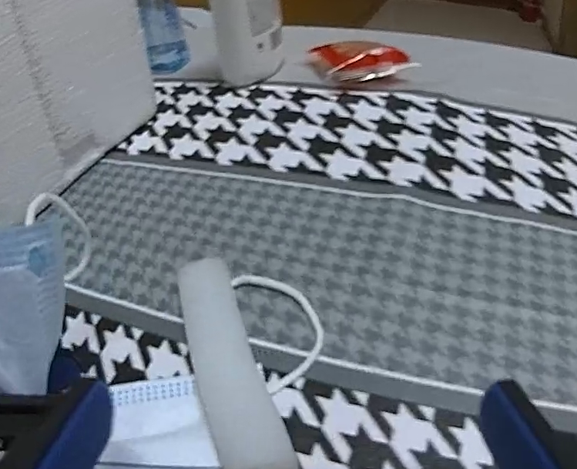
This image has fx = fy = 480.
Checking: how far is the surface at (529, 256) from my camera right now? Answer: 0.204m.
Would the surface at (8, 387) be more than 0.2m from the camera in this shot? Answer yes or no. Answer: No.
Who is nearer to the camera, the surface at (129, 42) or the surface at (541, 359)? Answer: The surface at (541, 359).
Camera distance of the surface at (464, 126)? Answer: 0.299m.
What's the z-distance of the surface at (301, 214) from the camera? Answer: 0.242m.
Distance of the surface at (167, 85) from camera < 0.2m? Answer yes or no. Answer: No.
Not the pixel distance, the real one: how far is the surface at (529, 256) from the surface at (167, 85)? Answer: 0.327m.
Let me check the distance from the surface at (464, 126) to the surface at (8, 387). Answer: 0.297m.
